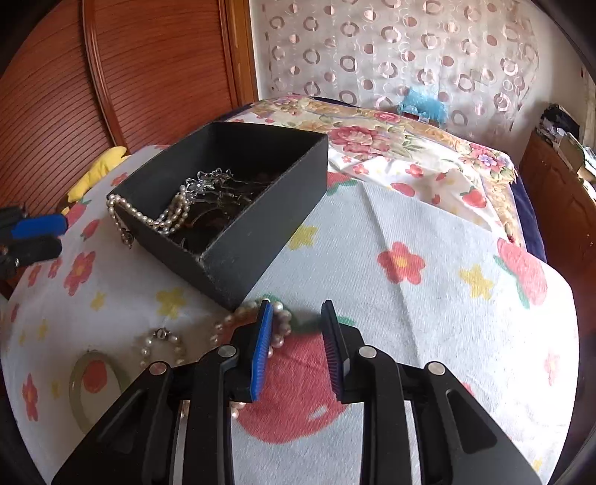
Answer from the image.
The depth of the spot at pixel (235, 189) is 19.6 cm.
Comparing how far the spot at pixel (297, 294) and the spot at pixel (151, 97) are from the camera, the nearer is the spot at pixel (297, 294).
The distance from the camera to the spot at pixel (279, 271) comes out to 14.8 cm.
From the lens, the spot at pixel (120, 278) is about 15.0 cm away.
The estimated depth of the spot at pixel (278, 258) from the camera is 15.5 cm.
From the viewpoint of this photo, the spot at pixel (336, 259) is 15.1 cm away.
